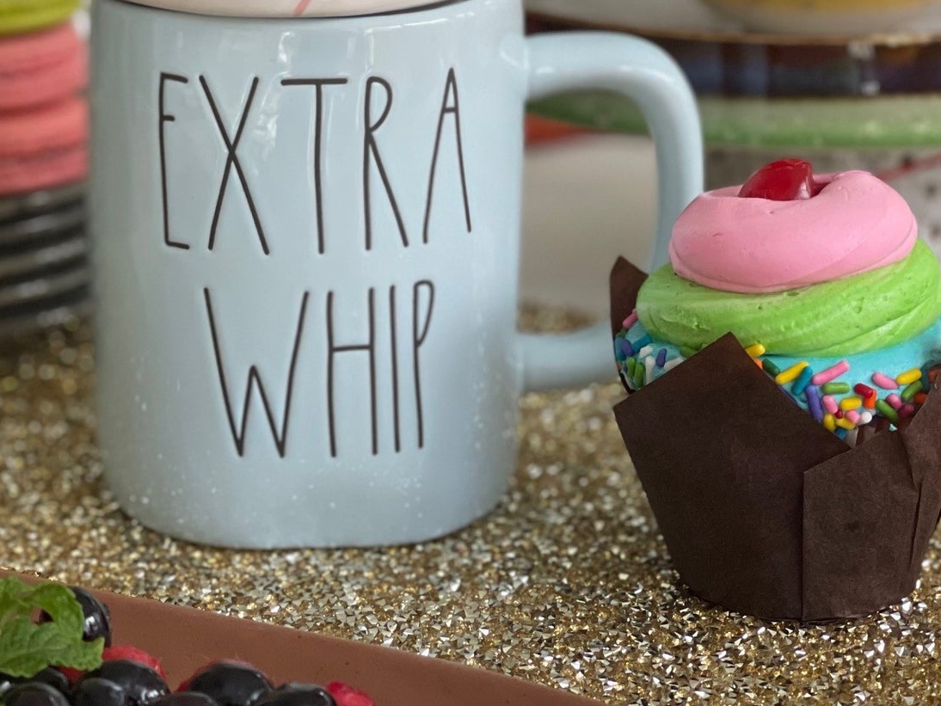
**Question:** If you measured straight from the cupcake near (797, 392) to the green frosting swirl near (799, 309) with a ruler, what would you get? (in inches)
**Answer:** Just about 0.7 inches.

